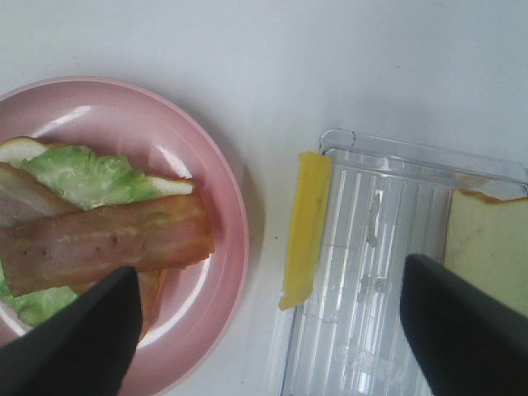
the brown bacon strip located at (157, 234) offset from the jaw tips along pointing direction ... 126 mm
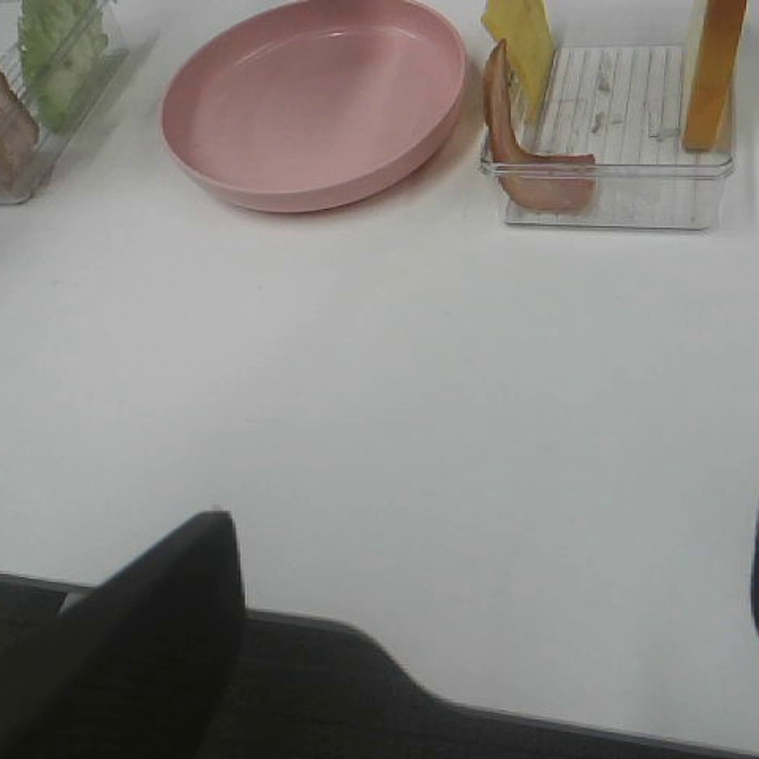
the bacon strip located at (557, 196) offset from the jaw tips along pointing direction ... 335 mm
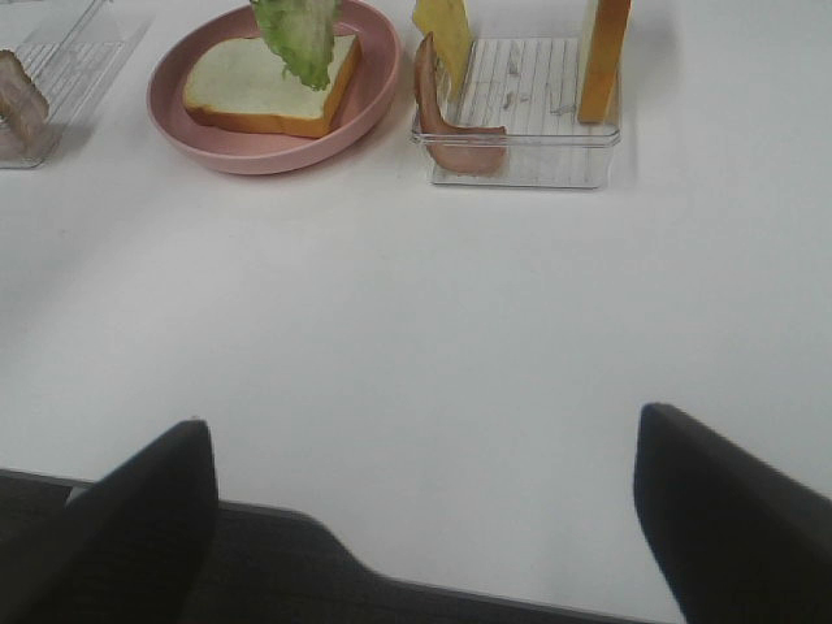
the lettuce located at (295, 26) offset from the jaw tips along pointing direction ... 388 mm
